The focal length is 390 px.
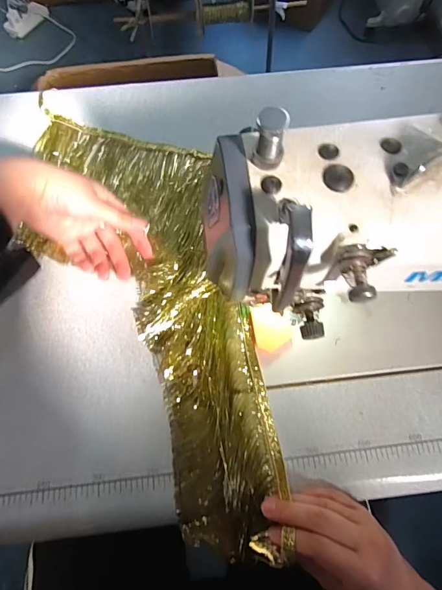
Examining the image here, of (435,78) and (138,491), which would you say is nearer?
(138,491)

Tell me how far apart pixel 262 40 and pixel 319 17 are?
1.146ft

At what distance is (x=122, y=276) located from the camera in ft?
1.383

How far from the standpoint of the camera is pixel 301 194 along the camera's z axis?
0.686ft

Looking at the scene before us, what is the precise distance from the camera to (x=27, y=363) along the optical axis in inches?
15.82

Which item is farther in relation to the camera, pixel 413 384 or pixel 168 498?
pixel 413 384

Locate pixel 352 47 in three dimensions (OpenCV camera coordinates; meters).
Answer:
(0.540, -1.013, 1.592)

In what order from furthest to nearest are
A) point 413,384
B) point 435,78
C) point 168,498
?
point 435,78 > point 413,384 > point 168,498

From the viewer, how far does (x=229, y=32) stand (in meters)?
1.482

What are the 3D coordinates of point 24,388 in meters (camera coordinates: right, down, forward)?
(-0.200, 0.095, 0.395)

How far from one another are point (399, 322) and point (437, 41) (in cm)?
169.7

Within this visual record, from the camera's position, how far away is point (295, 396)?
0.389 meters

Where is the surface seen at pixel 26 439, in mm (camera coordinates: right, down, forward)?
(-189, 141, 379)

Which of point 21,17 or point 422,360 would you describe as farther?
point 21,17

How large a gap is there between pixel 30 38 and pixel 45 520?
77.90 inches

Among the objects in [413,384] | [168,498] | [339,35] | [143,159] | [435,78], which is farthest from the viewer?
[339,35]

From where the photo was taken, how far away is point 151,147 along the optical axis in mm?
484

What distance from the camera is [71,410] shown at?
38.5cm

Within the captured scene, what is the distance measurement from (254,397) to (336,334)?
0.110 metres

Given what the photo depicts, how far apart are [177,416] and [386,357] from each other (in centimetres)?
22.4

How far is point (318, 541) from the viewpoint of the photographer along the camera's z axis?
0.313 meters

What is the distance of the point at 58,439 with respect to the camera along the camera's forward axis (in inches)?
14.79

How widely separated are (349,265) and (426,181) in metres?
0.062
